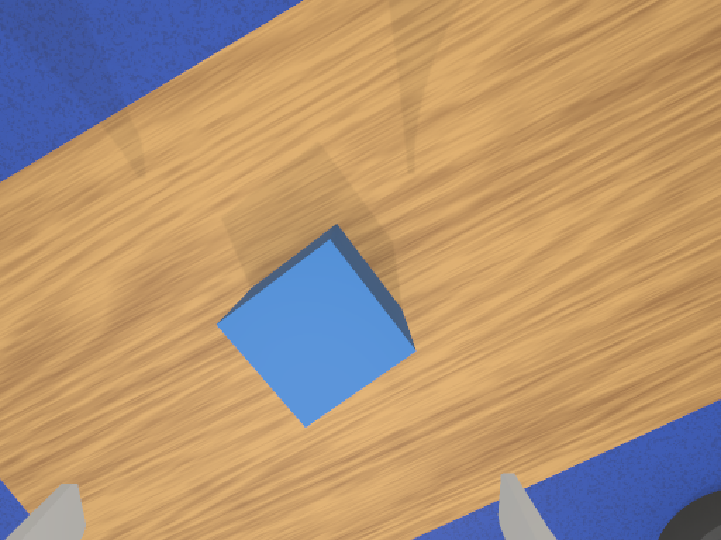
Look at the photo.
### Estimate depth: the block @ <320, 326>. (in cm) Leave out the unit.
16.7

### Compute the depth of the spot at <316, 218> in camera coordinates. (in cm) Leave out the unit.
21.3

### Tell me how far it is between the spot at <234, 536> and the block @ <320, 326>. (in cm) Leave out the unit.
16.8

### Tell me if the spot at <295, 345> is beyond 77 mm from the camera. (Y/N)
Y

